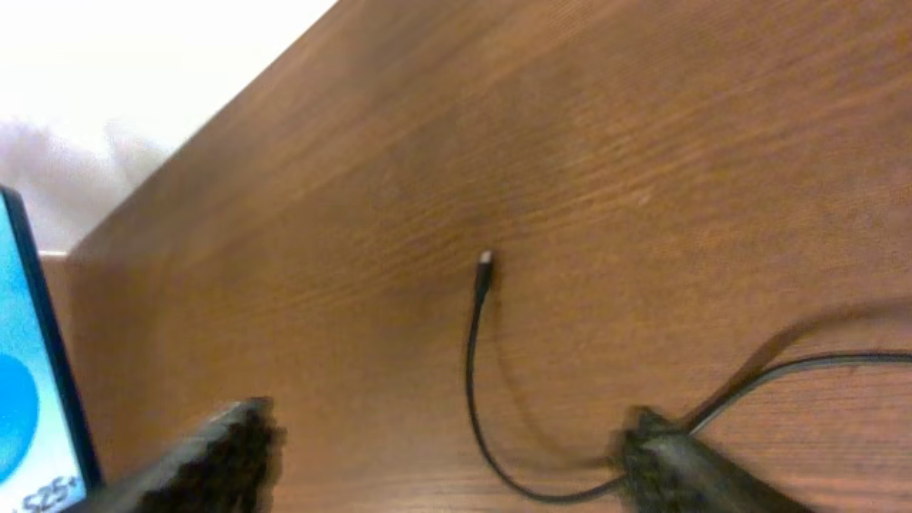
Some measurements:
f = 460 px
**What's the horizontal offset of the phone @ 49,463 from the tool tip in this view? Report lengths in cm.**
14.9 cm to the left.

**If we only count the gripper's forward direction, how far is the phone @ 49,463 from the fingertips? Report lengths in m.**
0.049 m ahead.

